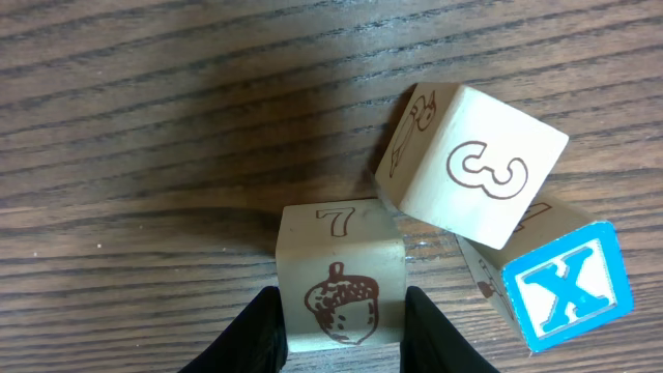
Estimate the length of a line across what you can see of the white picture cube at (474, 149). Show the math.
Physical size ~ 3.0 cm
Endpoints: (437, 226), (498, 100)
Apparent size = sqrt((498 - 437)**2 + (226 - 100)**2) = 140 px
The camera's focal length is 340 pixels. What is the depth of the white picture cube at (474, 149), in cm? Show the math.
Depth = focal length * physical size / apparent size = 340 * 3.0 / 140 = 7.3 cm
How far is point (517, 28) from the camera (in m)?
0.094
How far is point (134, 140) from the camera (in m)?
0.094
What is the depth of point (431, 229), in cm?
11.2
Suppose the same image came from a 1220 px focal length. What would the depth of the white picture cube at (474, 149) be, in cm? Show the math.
Depth = focal length * physical size / apparent size = 1220 * 3.0 / 140 = 26.1 cm
